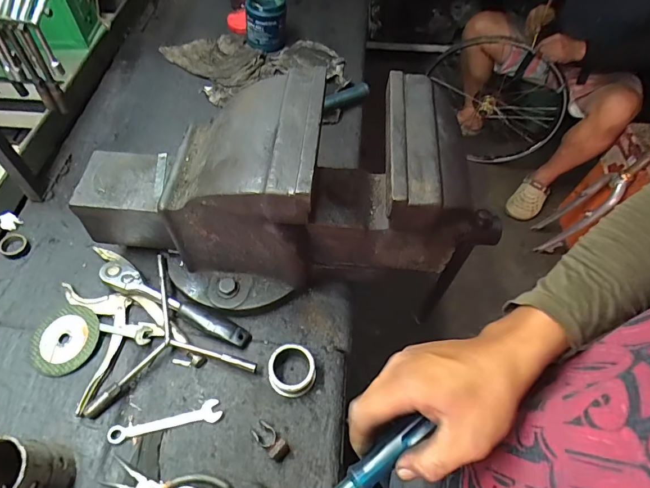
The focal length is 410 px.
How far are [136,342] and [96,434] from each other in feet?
0.40

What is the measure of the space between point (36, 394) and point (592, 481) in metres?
0.62

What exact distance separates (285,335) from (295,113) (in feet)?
1.03

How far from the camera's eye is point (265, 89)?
18.97 inches

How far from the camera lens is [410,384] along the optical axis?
0.944ft

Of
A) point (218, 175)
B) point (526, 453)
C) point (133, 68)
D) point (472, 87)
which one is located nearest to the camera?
point (526, 453)

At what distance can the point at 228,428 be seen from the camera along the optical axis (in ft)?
1.71

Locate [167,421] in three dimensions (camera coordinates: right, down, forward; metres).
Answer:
(-0.207, 0.231, 0.518)

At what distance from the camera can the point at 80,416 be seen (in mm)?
505

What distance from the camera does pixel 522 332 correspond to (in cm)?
31.1

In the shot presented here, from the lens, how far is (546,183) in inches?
69.74

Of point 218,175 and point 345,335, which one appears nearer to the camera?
point 218,175

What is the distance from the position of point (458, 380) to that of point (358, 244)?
0.28 metres

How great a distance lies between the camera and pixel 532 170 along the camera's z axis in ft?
6.38

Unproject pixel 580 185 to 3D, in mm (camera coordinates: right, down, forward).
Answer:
(978, -224, 1625)

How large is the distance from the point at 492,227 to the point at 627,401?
35.1 cm

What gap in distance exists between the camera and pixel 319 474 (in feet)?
1.64

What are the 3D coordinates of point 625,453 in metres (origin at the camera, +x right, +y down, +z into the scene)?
(0.162, 0.114, 0.230)

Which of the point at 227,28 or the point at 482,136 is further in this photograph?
the point at 482,136

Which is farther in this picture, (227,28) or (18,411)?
(227,28)

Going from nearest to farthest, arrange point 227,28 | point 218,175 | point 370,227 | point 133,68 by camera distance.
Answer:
point 218,175
point 370,227
point 133,68
point 227,28

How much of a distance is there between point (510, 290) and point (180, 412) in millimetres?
1662

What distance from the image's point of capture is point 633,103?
4.690ft
